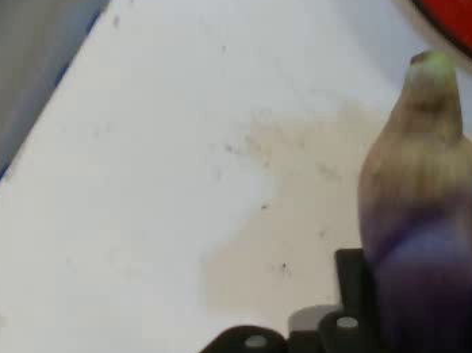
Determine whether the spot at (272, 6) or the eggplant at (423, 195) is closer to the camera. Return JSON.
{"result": "eggplant at (423, 195)"}
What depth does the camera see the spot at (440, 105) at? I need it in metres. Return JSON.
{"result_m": 0.162}
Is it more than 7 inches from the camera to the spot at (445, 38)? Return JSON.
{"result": true}
